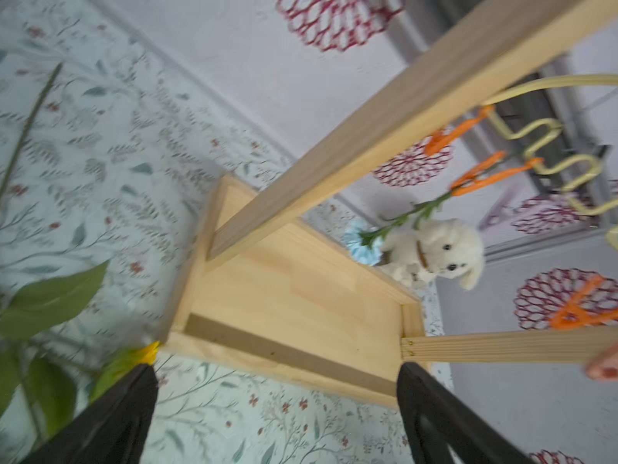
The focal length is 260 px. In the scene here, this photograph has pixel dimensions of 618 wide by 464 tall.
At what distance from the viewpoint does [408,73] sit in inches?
6.12

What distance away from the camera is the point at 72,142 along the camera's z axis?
0.29 meters

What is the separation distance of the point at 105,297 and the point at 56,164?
6.14 inches

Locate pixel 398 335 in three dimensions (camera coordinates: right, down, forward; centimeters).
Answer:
(20.0, 22.3, 62.2)

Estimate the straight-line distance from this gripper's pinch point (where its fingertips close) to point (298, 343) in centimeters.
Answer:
34.6

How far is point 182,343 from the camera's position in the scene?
0.26 m

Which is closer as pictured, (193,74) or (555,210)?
(193,74)

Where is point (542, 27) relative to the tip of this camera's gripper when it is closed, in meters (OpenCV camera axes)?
(0.099, -0.124, 0.015)

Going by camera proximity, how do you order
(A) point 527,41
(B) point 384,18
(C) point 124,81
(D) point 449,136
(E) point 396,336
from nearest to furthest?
(A) point 527,41 < (C) point 124,81 < (B) point 384,18 < (D) point 449,136 < (E) point 396,336

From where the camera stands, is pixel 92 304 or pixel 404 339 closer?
pixel 92 304

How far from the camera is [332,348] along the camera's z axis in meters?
0.47

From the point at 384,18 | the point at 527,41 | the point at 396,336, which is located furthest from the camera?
the point at 396,336

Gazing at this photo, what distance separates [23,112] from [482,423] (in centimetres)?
45.1

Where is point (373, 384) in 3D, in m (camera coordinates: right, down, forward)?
(0.120, 0.274, 0.513)

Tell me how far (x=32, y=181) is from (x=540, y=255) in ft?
3.57

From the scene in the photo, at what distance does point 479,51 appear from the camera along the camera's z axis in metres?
0.13

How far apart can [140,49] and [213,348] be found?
450 millimetres

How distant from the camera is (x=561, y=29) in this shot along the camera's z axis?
109 mm

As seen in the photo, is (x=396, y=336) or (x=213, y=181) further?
(x=396, y=336)

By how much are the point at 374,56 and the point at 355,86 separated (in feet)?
0.17

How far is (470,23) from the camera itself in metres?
0.14

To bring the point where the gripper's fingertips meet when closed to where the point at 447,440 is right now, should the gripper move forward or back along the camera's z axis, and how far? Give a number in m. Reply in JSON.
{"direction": "back", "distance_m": 0.019}

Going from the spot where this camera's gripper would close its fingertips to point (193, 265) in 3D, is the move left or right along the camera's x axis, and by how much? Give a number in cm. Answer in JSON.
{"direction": "left", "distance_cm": 12.8}

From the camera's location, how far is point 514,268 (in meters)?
0.82

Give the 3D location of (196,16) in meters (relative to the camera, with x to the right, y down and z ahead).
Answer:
(-0.188, -0.336, 0.412)

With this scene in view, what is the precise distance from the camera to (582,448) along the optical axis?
60.9cm

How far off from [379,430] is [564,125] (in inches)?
24.11
